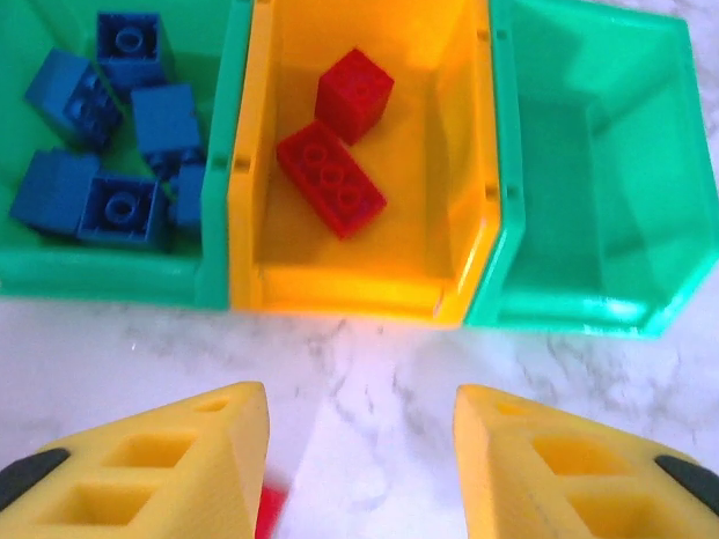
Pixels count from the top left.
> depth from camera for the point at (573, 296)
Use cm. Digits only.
23.9
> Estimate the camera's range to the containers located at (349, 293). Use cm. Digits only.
22.7
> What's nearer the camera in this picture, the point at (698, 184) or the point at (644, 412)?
point at (698, 184)
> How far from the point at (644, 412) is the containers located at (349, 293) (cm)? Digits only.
20.6
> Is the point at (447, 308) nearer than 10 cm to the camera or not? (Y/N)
N
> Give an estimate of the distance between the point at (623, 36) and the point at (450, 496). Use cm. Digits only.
28.2
